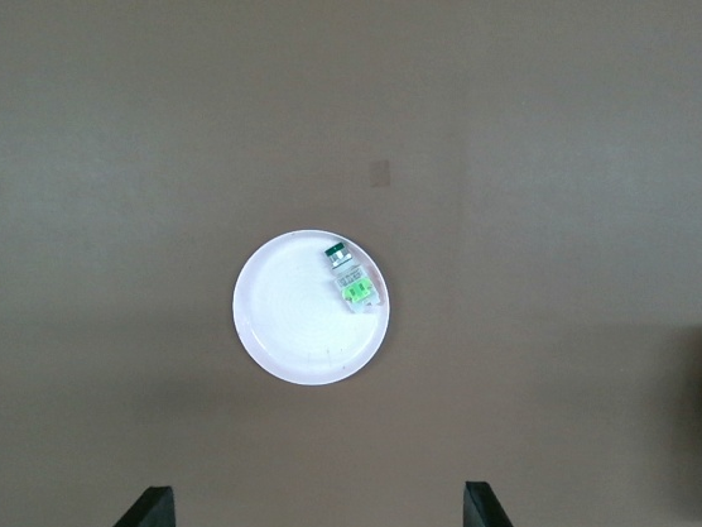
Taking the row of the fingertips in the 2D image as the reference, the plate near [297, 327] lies above it.
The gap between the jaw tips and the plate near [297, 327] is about 438 mm.
